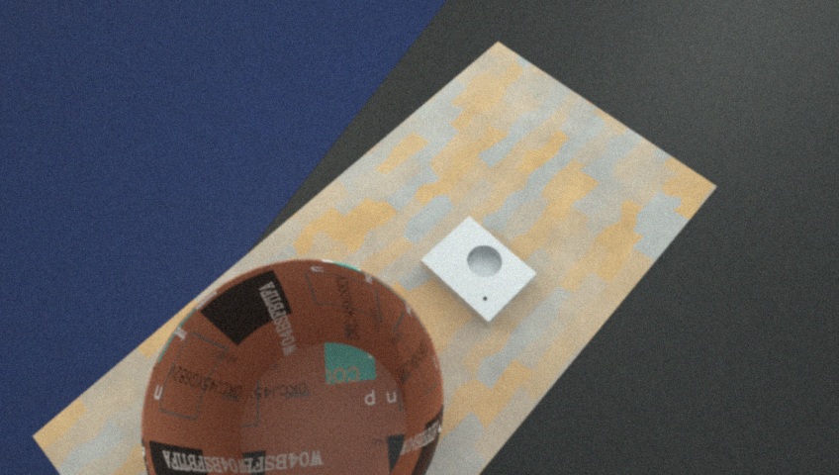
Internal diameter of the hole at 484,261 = 3.3 cm
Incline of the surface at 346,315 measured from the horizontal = 74 degrees
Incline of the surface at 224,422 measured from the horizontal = 70 degrees
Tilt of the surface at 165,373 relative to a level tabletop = 87 degrees
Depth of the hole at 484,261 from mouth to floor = 1.5 cm
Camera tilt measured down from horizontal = 64 degrees
